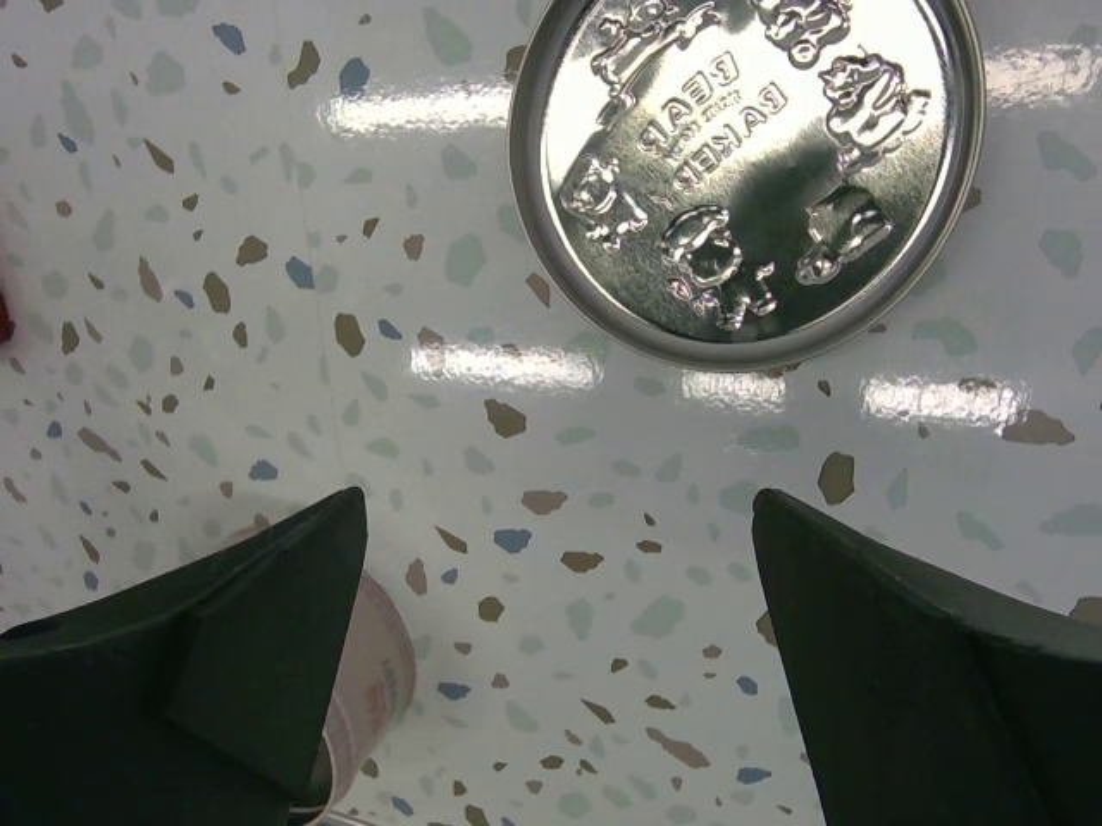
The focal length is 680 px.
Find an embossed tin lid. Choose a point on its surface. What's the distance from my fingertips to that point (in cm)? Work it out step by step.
Where the fingertips would meet: pixel (558, 505), depth ≈ 14.9 cm
Embossed tin lid: pixel (744, 172), depth ≈ 21.3 cm
Forward = object depth - fingertip depth = 21.3 - 14.9 = 6.4 cm
Right of the fingertips ≈ 5.8 cm
Down from the fingertips ≈ -9.7 cm
Total distance = √(forward² + right² + down²) = √(6.4² + 5.8² + (-9.7)²) = 13.0 cm
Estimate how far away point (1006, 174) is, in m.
0.192
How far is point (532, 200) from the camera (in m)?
0.234
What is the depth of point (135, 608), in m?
0.082
